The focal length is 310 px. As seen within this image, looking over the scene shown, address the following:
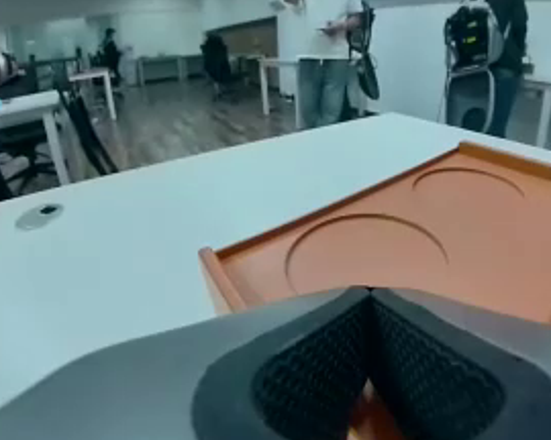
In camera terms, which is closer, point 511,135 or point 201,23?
point 511,135

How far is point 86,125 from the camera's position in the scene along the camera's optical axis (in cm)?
178.2

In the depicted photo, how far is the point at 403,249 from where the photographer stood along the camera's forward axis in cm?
15.6

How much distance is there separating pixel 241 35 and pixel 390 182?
213.54 inches

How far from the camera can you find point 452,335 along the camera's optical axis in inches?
2.85

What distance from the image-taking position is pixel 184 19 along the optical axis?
494.2 centimetres

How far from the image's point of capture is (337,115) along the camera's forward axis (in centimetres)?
198.0

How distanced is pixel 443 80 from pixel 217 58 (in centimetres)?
378.4

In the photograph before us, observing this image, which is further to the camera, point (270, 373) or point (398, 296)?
point (398, 296)

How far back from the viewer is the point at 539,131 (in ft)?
4.533

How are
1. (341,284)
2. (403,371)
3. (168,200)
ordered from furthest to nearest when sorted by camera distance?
(168,200) > (341,284) > (403,371)

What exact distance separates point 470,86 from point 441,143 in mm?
1308

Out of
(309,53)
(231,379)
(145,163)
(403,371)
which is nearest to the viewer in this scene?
(231,379)

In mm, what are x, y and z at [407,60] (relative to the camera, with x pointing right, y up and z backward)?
(1259, 1572, -2574)

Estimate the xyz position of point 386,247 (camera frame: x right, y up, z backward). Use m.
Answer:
(0.058, -0.016, -0.159)

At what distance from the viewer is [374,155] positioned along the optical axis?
45.9 centimetres

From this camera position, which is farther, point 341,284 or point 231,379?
point 341,284

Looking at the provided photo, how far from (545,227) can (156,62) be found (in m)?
6.240

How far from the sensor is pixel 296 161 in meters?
0.466

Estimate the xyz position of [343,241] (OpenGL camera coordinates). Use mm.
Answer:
(37, -12, -169)

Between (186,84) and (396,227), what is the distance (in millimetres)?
6066

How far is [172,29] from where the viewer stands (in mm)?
4970

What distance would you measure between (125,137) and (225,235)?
3663 mm
